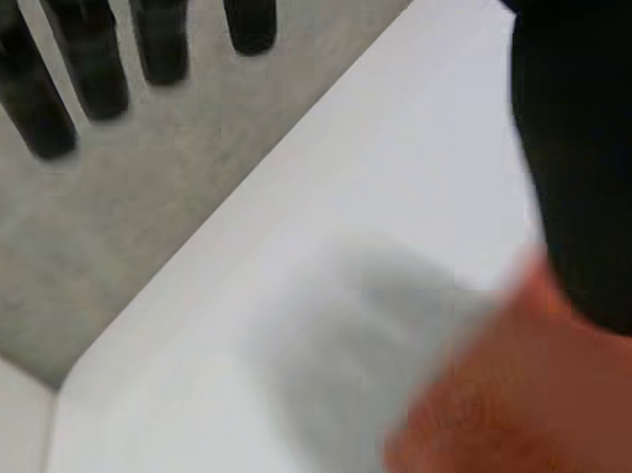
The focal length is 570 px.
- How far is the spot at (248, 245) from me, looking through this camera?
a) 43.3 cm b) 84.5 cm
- a) 43.3 cm
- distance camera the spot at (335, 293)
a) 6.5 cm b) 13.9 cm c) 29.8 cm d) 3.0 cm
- c) 29.8 cm
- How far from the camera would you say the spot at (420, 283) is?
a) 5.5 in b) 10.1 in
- b) 10.1 in
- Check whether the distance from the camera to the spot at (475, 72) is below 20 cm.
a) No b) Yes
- a) No
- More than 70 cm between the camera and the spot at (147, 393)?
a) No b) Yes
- a) No
